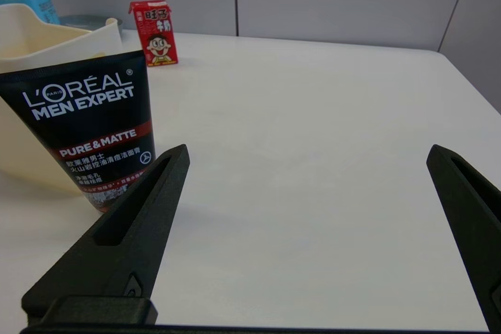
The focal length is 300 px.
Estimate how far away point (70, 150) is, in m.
0.211
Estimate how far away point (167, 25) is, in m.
0.509
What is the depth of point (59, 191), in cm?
31.1
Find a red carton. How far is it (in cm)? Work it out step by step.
Pixel: (150, 11)
Edges: (138, 35), (171, 29)
Apparent size = sqrt((171 - 138)^2 + (35 - 29)^2) = 34 px
Actual size ≈ 5.6 cm
Depth = focal length * actual size / apparent size = 300 * 5.6 / 34 = 49.4 cm
